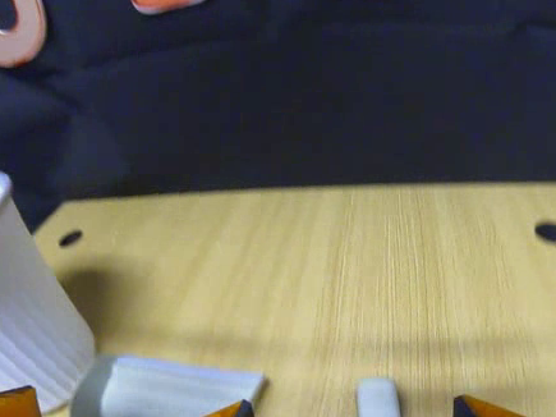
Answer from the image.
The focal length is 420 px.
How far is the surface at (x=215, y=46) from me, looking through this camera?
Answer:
501 mm
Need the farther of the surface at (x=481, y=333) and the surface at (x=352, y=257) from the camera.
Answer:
the surface at (x=352, y=257)
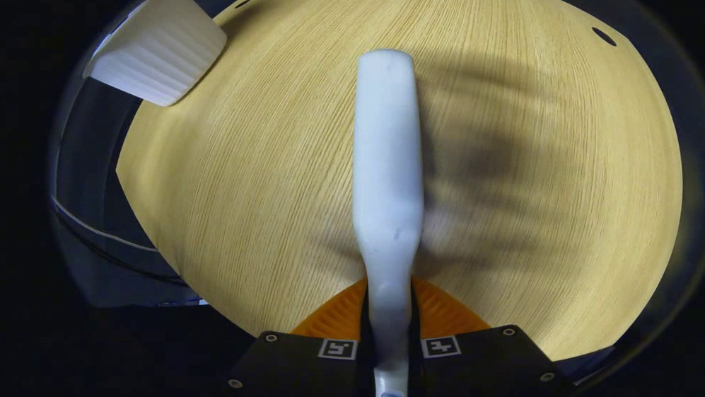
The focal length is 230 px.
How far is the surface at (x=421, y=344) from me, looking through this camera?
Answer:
67 mm
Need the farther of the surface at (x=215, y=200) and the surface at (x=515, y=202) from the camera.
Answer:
the surface at (x=215, y=200)
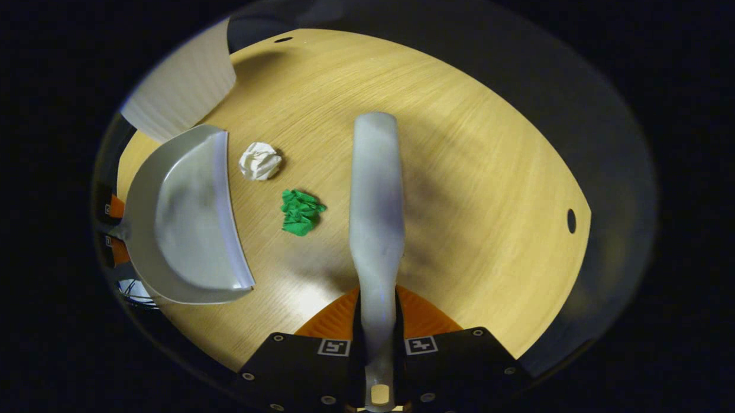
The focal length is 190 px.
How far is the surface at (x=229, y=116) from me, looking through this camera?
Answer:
170 mm
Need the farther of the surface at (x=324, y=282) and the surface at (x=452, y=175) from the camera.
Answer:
the surface at (x=452, y=175)
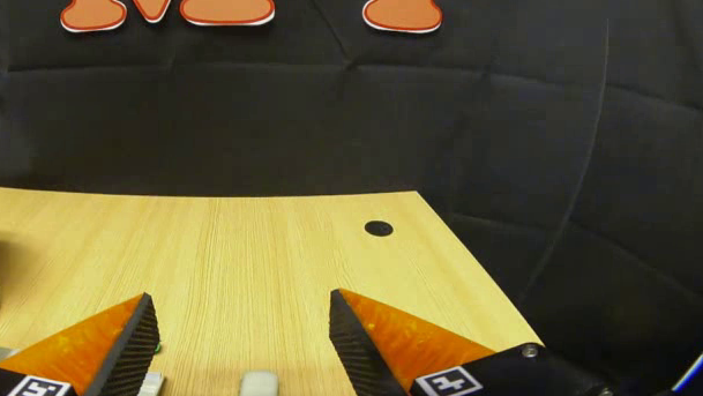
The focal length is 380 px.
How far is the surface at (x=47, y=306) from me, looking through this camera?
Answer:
324 mm
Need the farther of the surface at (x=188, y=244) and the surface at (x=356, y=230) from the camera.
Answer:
the surface at (x=356, y=230)
